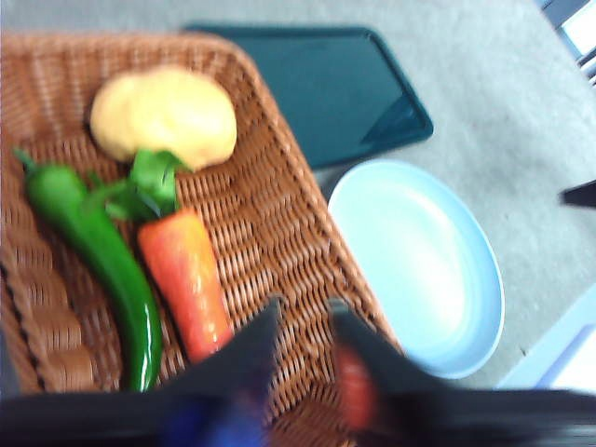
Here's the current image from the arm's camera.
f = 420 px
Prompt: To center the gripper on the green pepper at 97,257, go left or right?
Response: left

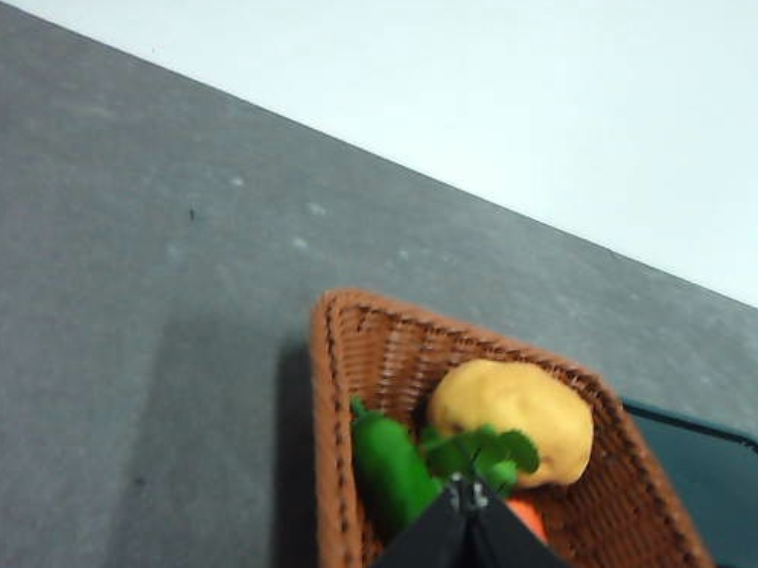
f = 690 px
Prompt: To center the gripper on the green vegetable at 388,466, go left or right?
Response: left

